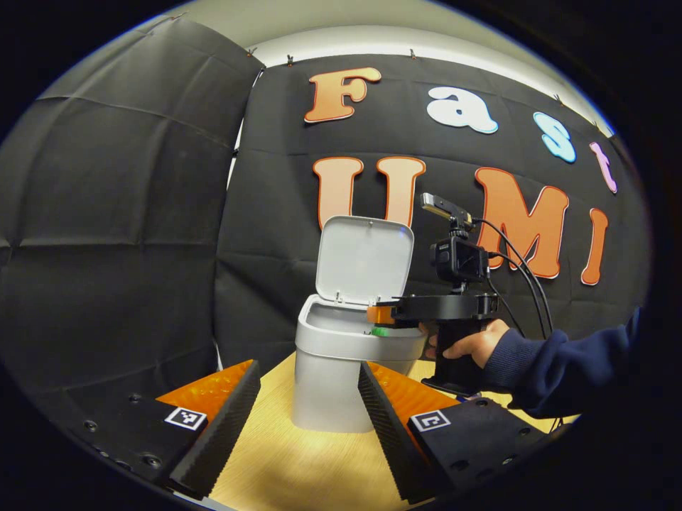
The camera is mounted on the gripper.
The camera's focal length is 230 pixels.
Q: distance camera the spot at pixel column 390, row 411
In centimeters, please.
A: 8.1cm
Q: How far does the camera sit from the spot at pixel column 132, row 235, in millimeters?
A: 373mm
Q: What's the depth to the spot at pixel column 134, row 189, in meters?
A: 0.355m
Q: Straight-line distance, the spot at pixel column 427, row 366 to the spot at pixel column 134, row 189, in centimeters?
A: 106.6cm
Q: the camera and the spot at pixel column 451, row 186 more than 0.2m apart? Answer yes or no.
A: yes
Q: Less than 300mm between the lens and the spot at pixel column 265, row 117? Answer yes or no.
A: no
